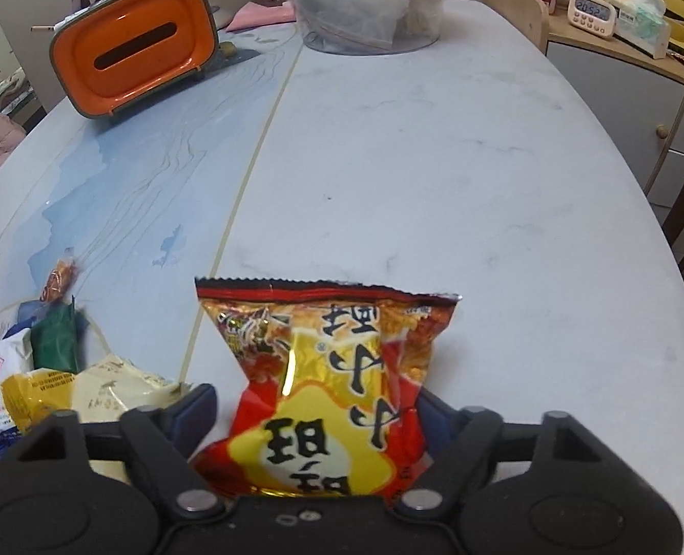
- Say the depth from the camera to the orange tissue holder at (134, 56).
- 0.32 m
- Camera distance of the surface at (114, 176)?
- 0.30 m
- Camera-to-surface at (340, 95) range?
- 0.33 m
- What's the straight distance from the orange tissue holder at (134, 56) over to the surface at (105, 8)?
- 0.07 m
